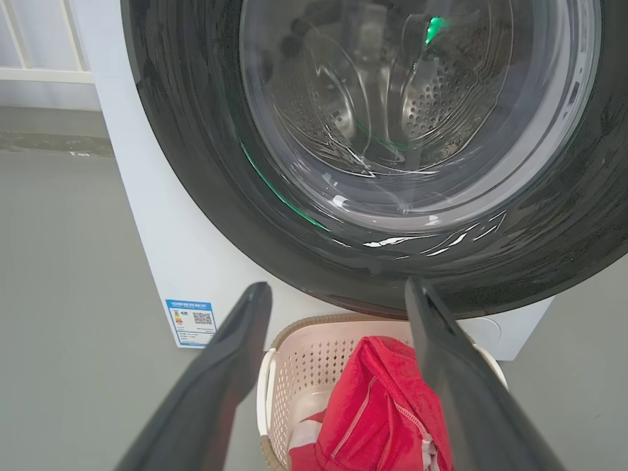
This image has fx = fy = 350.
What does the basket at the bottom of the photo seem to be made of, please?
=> The basket seems to be made of plastic.
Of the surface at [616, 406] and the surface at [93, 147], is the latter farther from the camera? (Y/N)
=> Y
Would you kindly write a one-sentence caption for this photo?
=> A gripper reaches toward a basket holding a red garment in front of a white washing machine.
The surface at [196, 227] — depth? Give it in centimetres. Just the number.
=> 42.0
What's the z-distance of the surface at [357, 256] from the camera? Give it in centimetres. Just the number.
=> 38.8
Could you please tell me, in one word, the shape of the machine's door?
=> Round
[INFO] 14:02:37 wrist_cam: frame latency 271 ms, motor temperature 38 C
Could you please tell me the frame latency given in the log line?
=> 271 ms
